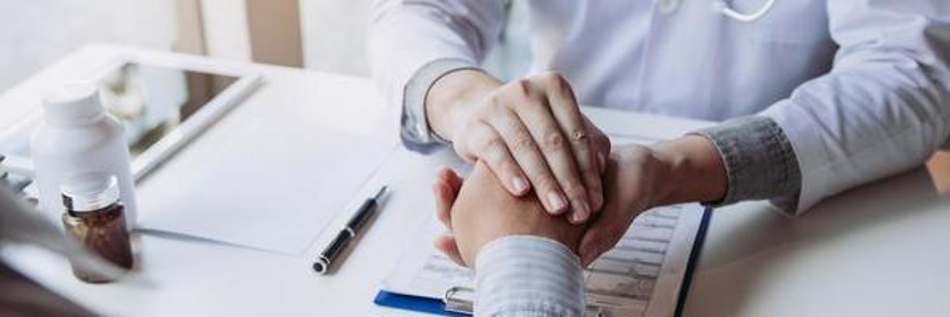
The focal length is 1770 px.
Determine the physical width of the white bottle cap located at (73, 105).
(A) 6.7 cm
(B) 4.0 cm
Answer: B
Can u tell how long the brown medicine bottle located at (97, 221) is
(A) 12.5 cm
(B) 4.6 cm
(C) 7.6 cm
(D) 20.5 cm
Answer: C
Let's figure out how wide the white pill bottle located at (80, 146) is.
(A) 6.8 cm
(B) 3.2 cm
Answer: A
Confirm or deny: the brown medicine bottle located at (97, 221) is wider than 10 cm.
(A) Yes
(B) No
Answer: B
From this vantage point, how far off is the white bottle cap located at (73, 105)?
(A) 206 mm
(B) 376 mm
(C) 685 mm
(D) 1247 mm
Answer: D
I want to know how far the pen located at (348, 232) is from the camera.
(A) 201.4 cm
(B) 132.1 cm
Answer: B
